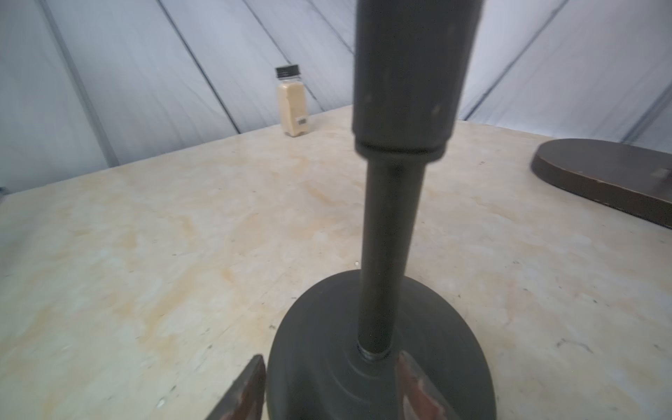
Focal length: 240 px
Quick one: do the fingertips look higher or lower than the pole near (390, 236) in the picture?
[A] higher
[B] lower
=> [B]
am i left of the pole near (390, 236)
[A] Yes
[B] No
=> [A]
